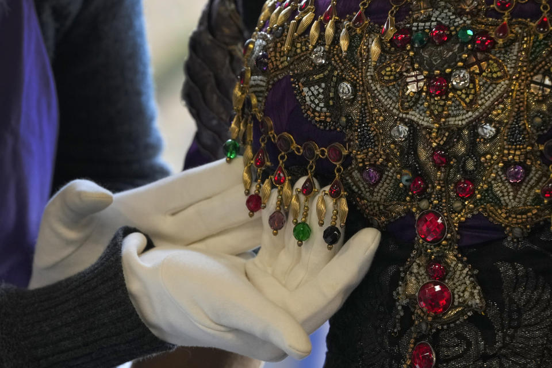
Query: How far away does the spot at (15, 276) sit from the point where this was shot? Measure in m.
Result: Around 0.855 m.
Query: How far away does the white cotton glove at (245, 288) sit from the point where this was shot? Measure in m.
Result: Around 0.606 m.
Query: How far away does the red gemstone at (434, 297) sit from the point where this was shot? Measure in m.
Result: Around 0.570 m.
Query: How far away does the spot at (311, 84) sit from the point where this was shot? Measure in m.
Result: Around 0.598 m.
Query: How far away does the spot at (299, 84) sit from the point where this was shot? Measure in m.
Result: Around 0.604 m.
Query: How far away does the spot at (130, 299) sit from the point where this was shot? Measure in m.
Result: Around 0.646 m.
